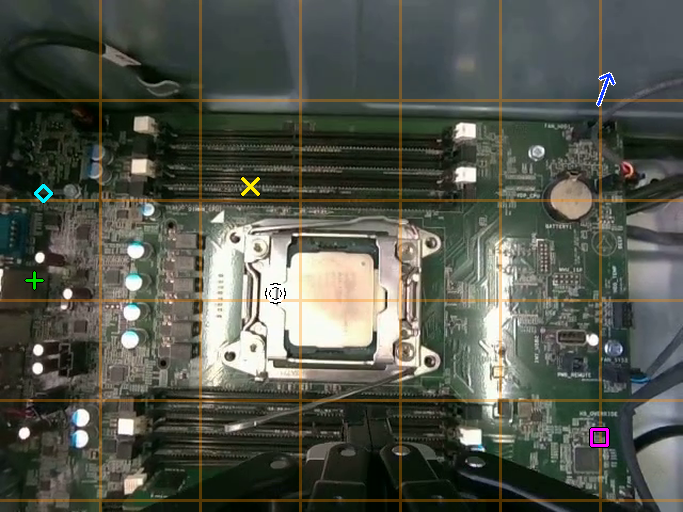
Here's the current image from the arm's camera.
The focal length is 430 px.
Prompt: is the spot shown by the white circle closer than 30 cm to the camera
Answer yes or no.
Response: yes

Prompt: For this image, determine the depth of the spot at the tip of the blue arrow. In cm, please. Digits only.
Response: 17.1

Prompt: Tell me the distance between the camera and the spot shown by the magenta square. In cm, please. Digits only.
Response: 19.6

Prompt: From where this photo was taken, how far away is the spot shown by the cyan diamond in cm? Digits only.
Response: 20.6

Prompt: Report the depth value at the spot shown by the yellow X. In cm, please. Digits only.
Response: 20.5

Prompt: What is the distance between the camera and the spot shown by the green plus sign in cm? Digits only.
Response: 19.3

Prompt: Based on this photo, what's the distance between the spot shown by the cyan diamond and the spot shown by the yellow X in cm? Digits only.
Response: 10.2

